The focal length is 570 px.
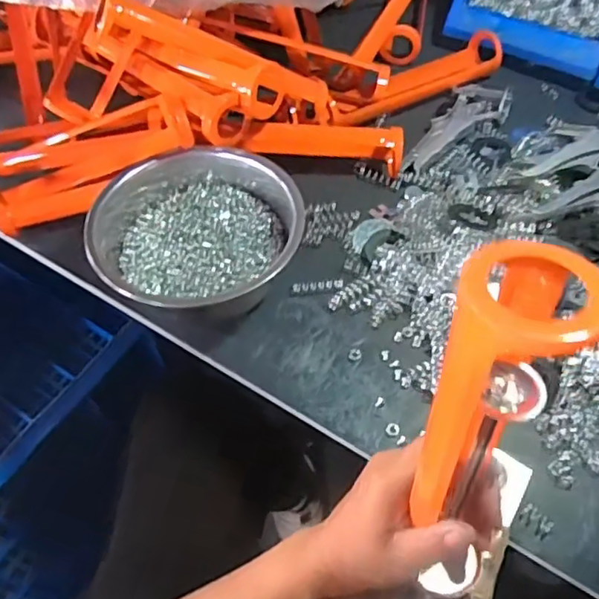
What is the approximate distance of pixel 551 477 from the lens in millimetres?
438

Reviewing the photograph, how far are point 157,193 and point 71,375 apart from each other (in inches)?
11.35

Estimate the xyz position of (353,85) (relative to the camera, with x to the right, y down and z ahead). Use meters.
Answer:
(0.068, -0.271, 0.725)

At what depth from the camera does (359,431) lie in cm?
46.3

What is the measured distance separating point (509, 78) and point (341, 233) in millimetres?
334

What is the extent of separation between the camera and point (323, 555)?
0.346 metres

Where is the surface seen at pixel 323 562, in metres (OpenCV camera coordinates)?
(0.014, 0.157, 0.343)

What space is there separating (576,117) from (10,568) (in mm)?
930

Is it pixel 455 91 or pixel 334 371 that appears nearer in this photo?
pixel 334 371

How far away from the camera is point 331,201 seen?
60.7 cm

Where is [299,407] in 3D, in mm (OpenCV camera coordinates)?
(0, 90, 476)

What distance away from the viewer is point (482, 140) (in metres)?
0.656

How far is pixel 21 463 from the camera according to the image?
25.98 inches

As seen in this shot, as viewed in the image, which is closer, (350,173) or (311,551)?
(311,551)

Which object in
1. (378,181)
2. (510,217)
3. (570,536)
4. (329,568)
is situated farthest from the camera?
(378,181)

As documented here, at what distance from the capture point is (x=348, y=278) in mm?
547

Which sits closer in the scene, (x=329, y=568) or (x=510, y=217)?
(x=329, y=568)

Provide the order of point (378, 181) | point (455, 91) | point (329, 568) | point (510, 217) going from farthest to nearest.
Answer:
point (455, 91) → point (378, 181) → point (510, 217) → point (329, 568)

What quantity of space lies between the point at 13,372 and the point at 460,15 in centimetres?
74.0

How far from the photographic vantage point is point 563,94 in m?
0.726

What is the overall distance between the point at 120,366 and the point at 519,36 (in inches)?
25.85

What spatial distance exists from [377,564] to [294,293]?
0.274 meters

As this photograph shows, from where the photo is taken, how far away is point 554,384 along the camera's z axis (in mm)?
463
